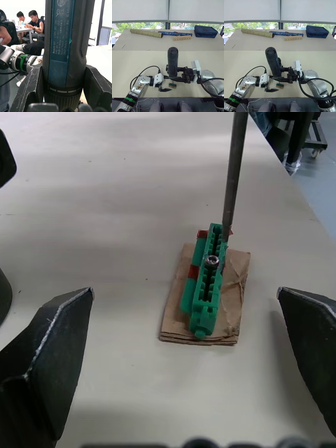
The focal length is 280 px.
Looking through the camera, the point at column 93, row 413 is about 0.078 m away.
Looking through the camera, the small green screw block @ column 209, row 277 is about 0.097 m away.
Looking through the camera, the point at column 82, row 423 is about 0.076 m away.
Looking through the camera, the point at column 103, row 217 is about 0.142 m away.
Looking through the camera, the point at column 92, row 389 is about 0.082 m away.
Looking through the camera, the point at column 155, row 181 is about 0.166 m away.
